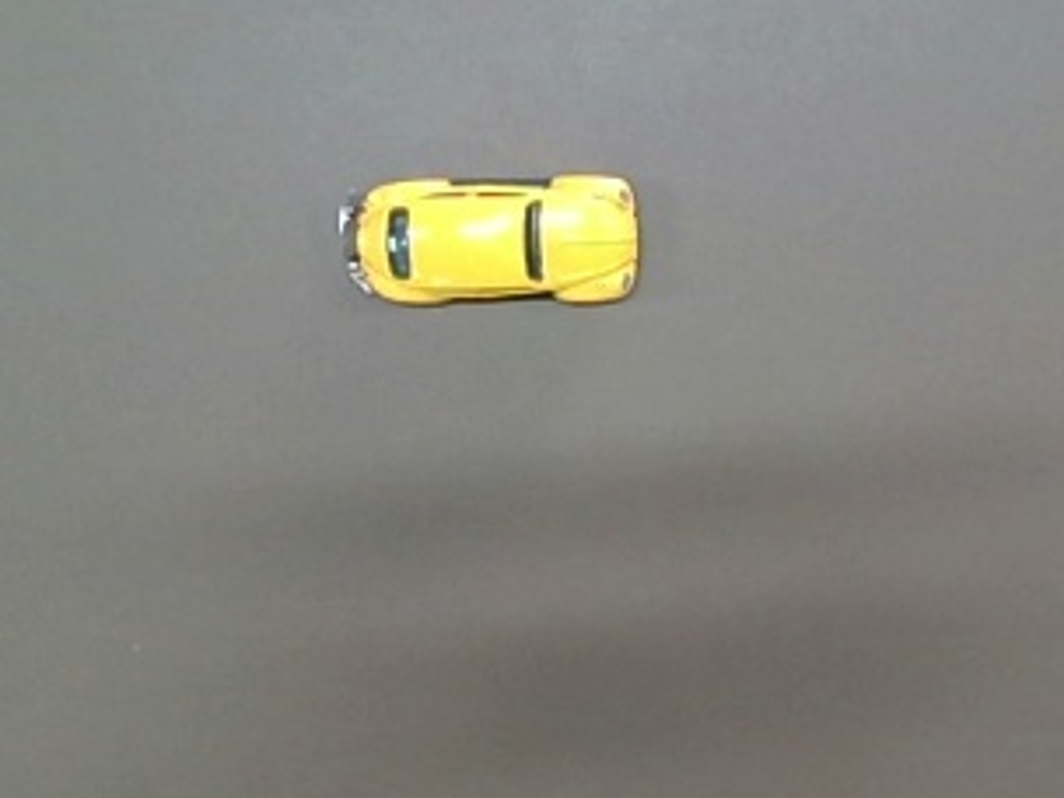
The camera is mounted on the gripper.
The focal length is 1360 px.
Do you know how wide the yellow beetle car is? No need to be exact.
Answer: Roughly 4 centimeters.
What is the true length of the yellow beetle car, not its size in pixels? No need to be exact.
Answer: Roughly 11 centimeters.
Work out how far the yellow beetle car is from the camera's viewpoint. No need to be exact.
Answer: Roughly 50 centimeters.
